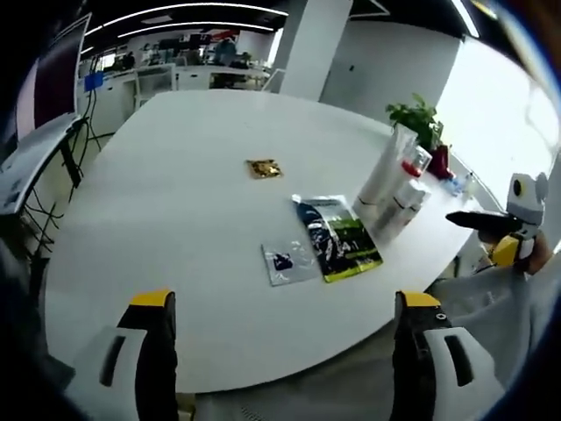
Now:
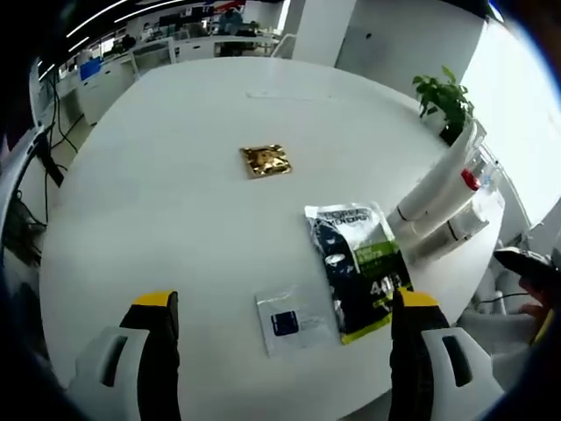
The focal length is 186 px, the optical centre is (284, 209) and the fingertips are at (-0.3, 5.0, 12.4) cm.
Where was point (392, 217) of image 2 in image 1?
[355, 205]
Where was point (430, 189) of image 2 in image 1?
[378, 177]
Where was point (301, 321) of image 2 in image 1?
[295, 262]
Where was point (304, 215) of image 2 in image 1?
[291, 200]
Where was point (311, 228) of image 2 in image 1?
[297, 208]
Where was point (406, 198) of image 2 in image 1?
[363, 188]
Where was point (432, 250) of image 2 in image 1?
[387, 222]
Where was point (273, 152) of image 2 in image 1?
[269, 164]
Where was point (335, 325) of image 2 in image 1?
[319, 269]
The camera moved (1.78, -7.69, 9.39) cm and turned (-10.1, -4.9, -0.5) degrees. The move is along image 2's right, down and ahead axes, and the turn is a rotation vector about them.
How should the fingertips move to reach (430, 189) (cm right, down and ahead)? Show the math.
Match in image 1: (378, 177)
Lens distortion: significant, but it mostly cancels in the depth
Without the rotation = (378, 177) rotated by (10.1, 4.9, 0.5) degrees = (405, 140)
Disparity in y = 140 - 189 = -49 px
Pixels from centre = 140 - 209 = -69 px
Depth = (focal length * move down - pixels from centre * move ahead) / disparity = (186 * (-7.69) - (-69) * 9.39) / (-49) = (-1430.34 - (-647.91)) / (-49) = -782.43 / (-49) = 16.0 cm
Right of the camera ≈ 16.6 cm
Down from the camera ≈ -2.2 cm
Offset = (right, down, depth) - fingertips = (16.6, -2.2, 16.0) - (-0.3, 5.0, 12.4) = (16.9, -7.2, 3.6) cm
Between the fingers? no
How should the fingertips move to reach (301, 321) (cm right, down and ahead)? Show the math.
Match in image 1: (295, 262)
Lens distortion: too large to triangulate
Depth ≈ 15.0 cm
Right of the camera ≈ 1.7 cm
Down from the camera ≈ 10.4 cm
Offset = (right, down, depth) - fingertips = (1.7, 10.4, 15.0) - (-0.3, 5.0, 12.4) = (2.0, 5.4, 2.6) cm
Between the fingers? no
